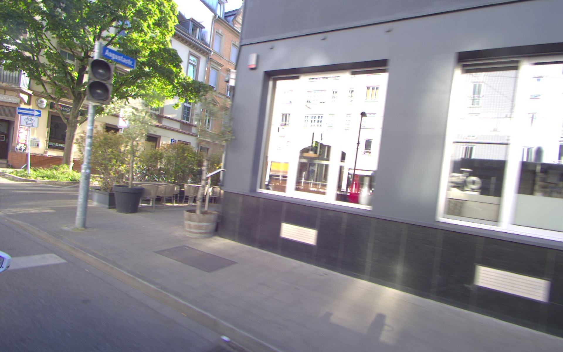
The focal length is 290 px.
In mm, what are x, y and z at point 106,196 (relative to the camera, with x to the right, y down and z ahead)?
(-4980, 344, 8182)

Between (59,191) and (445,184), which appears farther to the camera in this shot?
(59,191)

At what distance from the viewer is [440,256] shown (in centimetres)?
396

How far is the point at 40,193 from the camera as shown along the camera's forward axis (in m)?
10.0

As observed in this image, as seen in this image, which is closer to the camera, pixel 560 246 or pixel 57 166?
pixel 560 246

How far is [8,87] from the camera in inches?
597

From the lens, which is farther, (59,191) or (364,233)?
(59,191)

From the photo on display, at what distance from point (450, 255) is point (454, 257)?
77 millimetres

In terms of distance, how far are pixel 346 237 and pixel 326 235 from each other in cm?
34

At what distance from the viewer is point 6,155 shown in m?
17.3

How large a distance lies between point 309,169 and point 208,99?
892 centimetres

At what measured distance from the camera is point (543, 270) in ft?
11.2

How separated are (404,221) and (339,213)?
976 millimetres

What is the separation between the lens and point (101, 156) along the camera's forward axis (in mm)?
8226

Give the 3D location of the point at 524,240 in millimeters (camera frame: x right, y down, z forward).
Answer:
(3050, 680, 3645)

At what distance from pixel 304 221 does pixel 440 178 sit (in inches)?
86.5

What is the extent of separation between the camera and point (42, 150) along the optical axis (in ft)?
55.8

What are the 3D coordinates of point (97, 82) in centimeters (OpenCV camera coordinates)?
(-338, -177, 527)

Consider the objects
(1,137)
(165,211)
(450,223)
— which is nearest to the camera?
(450,223)

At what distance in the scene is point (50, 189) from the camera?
11290 millimetres

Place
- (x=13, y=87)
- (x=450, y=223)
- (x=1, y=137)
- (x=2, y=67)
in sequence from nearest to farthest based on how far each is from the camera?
(x=450, y=223), (x=2, y=67), (x=13, y=87), (x=1, y=137)

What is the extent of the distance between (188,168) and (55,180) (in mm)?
6147

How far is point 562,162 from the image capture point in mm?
6993
